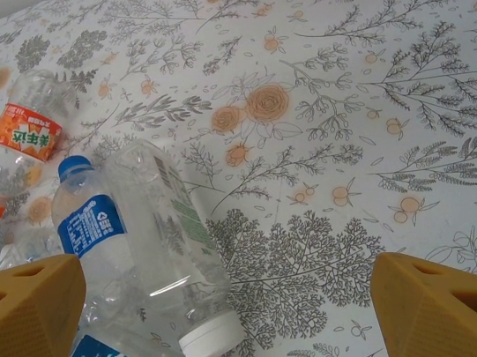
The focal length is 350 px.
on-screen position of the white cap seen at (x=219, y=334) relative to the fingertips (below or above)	below
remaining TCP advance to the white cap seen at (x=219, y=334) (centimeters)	6.7
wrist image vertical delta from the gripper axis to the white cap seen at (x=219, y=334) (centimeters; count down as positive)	12.3
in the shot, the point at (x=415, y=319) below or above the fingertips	below
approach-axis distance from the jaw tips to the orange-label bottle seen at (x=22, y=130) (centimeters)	23.9
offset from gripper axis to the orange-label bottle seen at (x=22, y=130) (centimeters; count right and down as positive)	-19.8, 6.4
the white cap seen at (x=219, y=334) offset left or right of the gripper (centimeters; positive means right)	-0.4
